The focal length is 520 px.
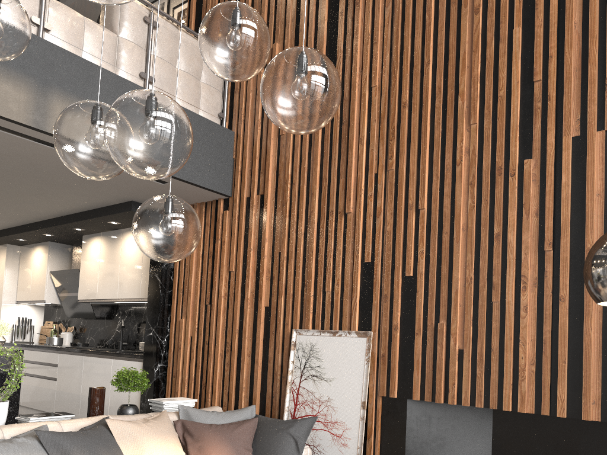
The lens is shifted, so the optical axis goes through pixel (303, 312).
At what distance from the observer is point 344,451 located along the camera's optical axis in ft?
12.0

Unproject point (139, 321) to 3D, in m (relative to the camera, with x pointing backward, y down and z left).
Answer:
(-6.28, 0.12, 1.98)

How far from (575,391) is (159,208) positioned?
2.44 meters

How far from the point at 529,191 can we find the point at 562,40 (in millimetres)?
909

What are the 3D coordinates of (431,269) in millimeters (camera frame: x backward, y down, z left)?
(-3464, -285, -857)

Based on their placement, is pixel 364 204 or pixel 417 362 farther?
pixel 364 204

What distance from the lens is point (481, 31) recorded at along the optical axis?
3395 mm

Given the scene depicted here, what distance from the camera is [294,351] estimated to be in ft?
13.4

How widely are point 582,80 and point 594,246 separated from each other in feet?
7.03

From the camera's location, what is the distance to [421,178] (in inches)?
139

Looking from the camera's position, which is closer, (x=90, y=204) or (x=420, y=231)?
(x=420, y=231)

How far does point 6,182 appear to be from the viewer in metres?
4.65

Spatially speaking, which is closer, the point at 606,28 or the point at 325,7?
the point at 606,28

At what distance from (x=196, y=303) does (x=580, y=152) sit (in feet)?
11.0

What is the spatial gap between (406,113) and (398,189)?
21.4 inches

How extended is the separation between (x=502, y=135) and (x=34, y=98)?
300 centimetres

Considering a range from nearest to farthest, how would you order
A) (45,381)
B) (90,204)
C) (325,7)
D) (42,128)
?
(42,128)
(325,7)
(90,204)
(45,381)

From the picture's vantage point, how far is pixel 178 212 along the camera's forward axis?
1.75 meters

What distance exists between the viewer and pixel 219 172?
15.1ft

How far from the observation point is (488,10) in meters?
3.36

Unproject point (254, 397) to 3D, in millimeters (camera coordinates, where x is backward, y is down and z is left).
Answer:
(-4321, 711, 407)

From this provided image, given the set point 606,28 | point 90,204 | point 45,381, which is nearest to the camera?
point 606,28

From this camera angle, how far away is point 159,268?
16.7 ft
